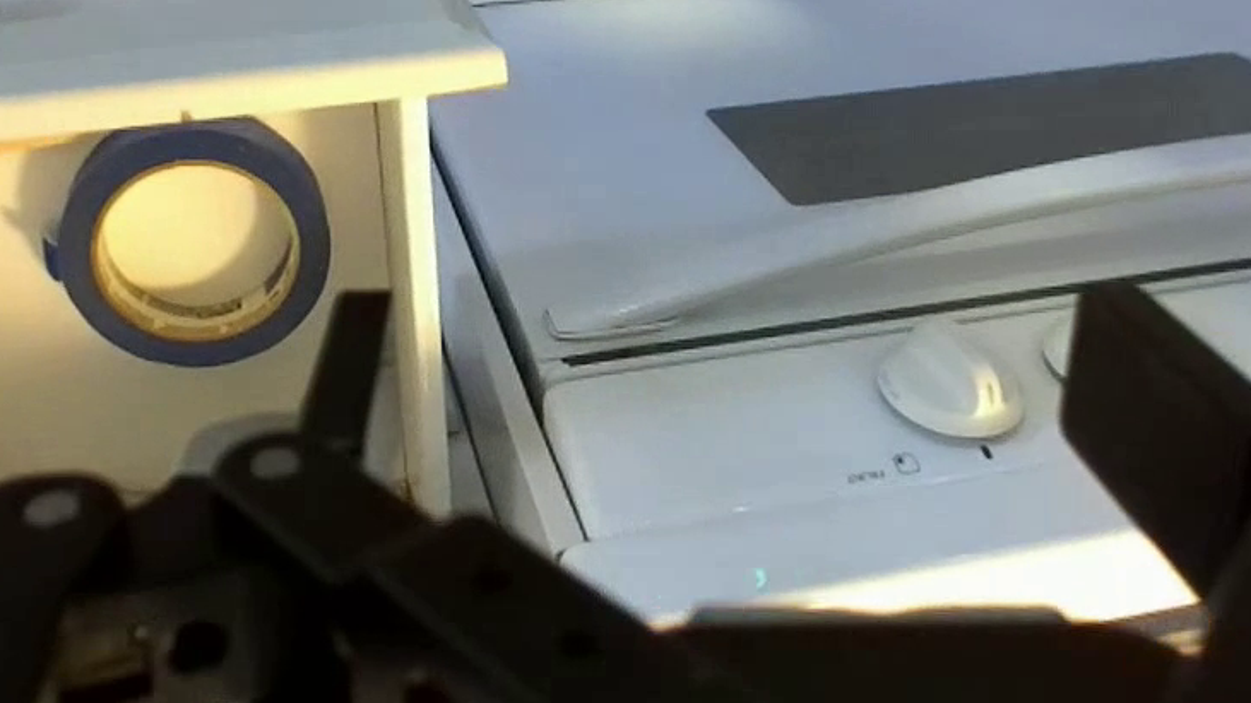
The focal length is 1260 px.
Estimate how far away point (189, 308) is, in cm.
53.7
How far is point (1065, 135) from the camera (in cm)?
74.3
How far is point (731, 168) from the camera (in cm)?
72.2
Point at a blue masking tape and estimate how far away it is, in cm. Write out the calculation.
Location: (195, 336)
Opposite edges: (47, 260), (330, 231)
Apparent size = √((330 − 47)² + (260 − 231)²) = 284 px
Actual size ≈ 11.0 cm
Distance from the camera = focal length × actual size ÷ apparent size = 1260 × 11.0 ÷ 284 = 48.8 cm
